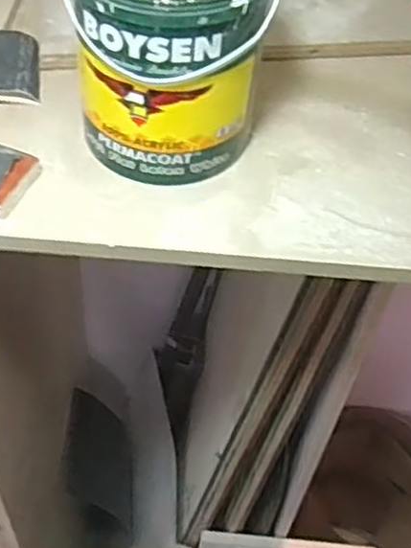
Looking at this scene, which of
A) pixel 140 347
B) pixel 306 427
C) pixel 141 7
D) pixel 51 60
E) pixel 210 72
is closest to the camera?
pixel 141 7

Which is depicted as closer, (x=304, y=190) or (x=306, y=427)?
(x=304, y=190)

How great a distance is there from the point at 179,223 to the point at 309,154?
152 millimetres

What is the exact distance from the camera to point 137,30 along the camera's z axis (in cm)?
52.2

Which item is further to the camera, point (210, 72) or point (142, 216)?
point (142, 216)

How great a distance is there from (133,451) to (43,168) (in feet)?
4.95

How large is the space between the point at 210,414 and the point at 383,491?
3.080ft

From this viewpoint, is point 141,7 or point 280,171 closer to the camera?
point 141,7

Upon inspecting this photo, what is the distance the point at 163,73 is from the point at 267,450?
2.510 feet

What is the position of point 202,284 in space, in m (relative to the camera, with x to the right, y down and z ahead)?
(-0.008, 0.020, 1.633)

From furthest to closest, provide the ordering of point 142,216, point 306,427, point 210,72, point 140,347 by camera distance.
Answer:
point 140,347, point 306,427, point 142,216, point 210,72

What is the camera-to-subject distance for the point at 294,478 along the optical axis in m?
1.31

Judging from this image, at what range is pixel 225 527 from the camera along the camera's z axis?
1.43 m

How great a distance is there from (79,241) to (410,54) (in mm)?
405

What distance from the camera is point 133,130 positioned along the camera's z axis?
0.60 metres

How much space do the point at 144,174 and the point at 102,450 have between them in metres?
1.63

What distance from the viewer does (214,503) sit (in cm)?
136.3

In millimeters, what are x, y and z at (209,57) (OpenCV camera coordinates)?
(3, -168, 542)

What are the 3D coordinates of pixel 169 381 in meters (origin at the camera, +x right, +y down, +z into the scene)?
(-0.089, 0.253, 1.746)

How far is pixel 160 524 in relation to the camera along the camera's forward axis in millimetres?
1826

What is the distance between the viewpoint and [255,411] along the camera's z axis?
1084 mm

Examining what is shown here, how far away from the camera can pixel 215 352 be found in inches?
61.20

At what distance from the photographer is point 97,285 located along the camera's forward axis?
200.8cm
